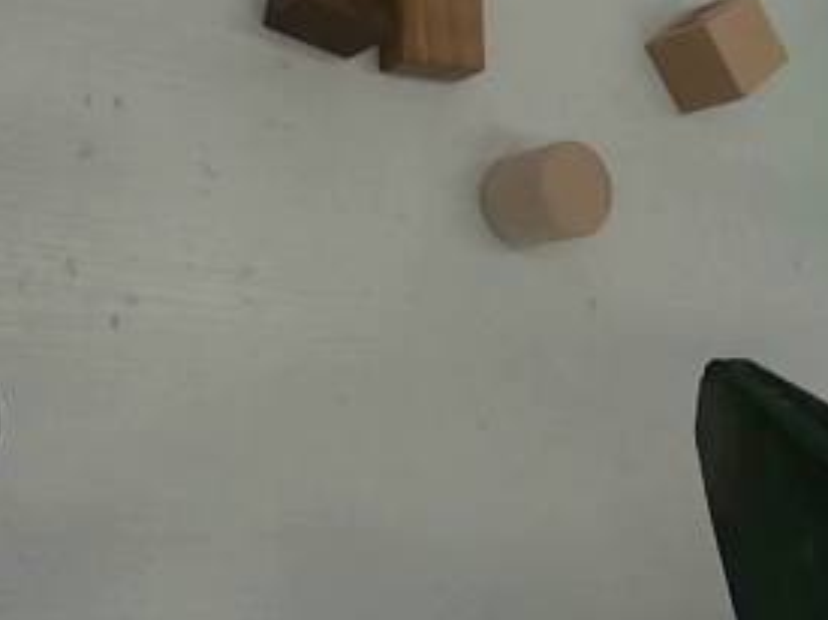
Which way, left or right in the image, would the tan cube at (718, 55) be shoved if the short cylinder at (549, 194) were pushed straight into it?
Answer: right
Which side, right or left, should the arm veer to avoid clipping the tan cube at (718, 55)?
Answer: left
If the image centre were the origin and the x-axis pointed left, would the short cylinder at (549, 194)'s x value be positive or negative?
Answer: negative
